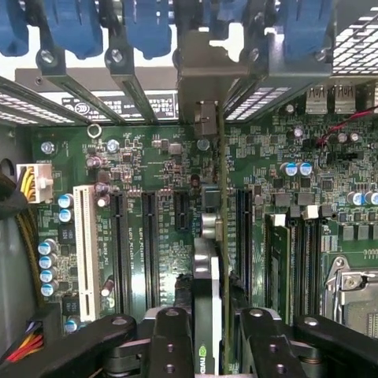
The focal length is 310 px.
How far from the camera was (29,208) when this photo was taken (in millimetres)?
191

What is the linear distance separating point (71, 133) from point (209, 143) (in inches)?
3.53

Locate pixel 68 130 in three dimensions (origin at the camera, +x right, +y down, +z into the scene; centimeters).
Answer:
(-7.8, -3.8, 20.0)

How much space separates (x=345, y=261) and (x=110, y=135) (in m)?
0.18

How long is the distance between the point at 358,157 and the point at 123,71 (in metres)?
0.16

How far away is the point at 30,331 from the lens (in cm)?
18.0

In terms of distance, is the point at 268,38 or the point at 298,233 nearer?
the point at 268,38

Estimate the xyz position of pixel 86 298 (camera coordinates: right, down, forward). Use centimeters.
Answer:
(-6.5, 7.0, 19.6)

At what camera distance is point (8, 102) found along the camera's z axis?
12.6 cm

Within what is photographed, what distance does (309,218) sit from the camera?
192mm

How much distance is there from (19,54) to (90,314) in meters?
0.16

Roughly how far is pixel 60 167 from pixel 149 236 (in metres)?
0.07

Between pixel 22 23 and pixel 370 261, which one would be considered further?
pixel 370 261

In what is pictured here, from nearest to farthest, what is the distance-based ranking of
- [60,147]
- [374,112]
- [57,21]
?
[57,21]
[374,112]
[60,147]

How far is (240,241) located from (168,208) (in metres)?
0.05

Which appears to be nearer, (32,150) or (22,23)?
(22,23)

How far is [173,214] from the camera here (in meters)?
0.21

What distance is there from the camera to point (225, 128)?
20.3cm

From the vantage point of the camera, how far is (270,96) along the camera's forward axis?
0.407 feet

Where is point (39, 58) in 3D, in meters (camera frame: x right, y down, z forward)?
(-0.044, -0.038, 0.091)

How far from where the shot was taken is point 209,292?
0.436ft

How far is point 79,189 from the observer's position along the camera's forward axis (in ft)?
0.62

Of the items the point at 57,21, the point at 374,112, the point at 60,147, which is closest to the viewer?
the point at 57,21
